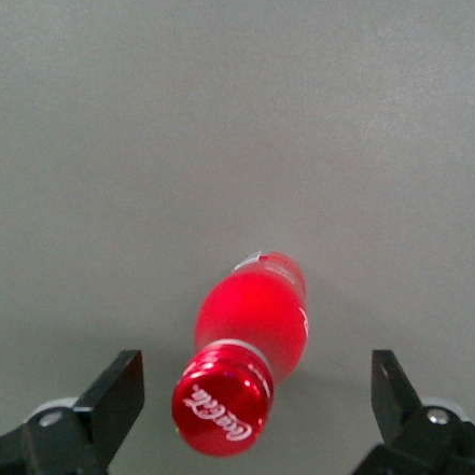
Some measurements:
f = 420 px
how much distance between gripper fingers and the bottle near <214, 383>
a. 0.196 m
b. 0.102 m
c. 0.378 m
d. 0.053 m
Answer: d
